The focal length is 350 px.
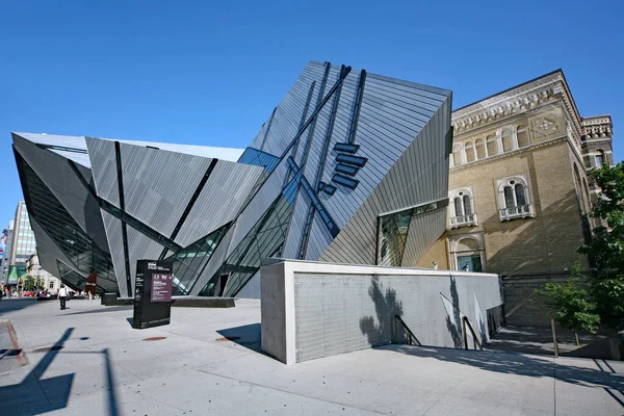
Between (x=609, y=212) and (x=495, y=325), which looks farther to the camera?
(x=495, y=325)

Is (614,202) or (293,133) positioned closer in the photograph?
(614,202)

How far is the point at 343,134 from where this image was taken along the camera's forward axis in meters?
19.8

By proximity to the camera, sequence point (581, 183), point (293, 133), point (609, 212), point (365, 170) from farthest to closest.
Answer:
1. point (581, 183)
2. point (293, 133)
3. point (365, 170)
4. point (609, 212)

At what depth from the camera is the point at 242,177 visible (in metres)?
31.1

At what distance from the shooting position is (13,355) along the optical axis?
8.15 meters

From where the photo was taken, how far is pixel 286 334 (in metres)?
7.03

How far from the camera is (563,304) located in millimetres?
20219

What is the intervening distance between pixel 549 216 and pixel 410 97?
1933 cm

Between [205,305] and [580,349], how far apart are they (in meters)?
17.3

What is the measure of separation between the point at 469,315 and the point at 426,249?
44.0ft

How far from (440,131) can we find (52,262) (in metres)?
49.8

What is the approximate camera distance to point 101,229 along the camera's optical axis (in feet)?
108

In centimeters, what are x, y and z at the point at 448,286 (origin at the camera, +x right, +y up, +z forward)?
(637, -366, 1638)

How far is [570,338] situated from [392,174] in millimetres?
19439

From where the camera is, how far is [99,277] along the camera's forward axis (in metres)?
41.4

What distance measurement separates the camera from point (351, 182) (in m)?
17.9

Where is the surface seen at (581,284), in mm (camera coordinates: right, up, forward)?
(20413, -5782, 26594)

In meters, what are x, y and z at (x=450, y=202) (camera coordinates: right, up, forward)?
(13.98, 0.58, 35.41)

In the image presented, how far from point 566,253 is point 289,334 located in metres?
29.1

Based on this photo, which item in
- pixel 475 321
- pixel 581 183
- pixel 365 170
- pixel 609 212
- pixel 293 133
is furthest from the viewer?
pixel 581 183

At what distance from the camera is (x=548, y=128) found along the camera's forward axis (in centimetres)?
2991
